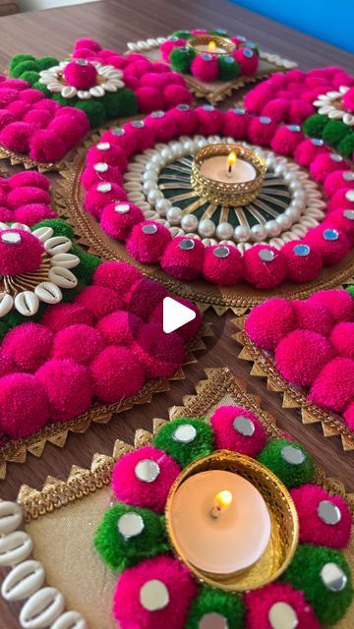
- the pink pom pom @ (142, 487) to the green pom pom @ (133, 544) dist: 1 in
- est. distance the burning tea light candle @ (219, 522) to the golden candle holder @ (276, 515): 1 in
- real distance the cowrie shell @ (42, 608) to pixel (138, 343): 5 in
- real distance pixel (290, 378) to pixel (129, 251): 5 in
